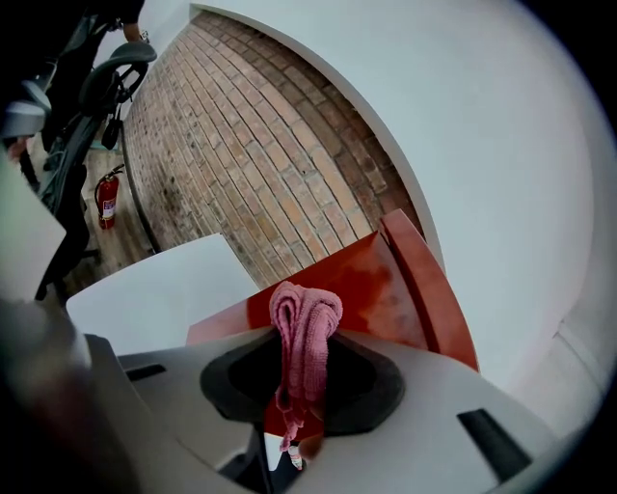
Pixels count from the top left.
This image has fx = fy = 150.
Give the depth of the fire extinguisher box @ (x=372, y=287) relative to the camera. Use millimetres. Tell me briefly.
124 mm, roughly.
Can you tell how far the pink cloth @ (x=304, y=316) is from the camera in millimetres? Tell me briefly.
It's roughly 84 mm from the lens.
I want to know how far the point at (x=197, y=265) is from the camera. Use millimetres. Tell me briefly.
The depth is 430 mm.
